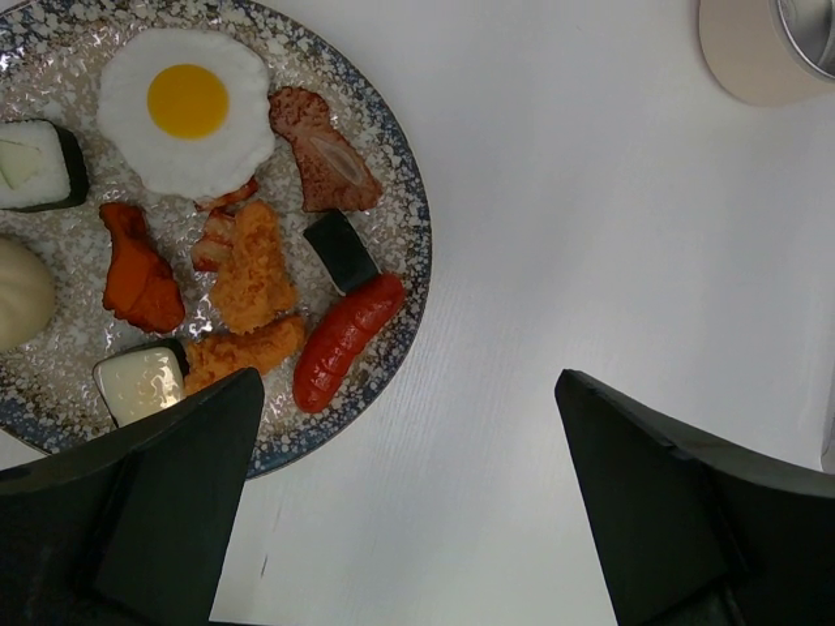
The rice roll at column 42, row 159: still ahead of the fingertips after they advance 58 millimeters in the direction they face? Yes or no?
yes

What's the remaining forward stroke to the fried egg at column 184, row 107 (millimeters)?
167 millimeters

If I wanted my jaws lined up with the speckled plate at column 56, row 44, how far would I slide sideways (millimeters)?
185 millimeters to the left

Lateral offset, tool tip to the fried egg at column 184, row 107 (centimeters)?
11.9 centimeters to the left

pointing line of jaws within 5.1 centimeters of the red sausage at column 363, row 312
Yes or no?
no

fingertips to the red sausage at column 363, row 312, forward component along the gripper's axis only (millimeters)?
104 millimeters

